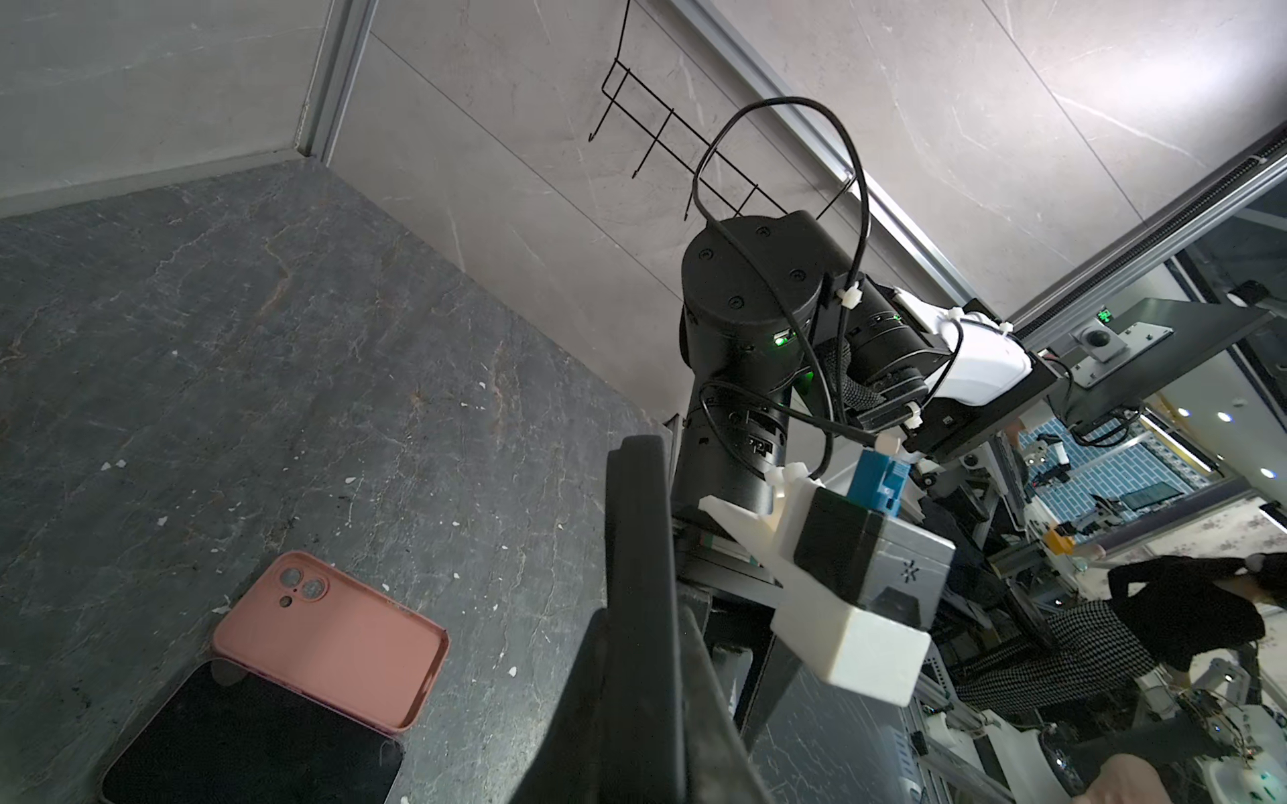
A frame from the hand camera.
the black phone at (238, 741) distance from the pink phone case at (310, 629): 2.6in
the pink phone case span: 5.9in
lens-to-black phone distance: 11.2in
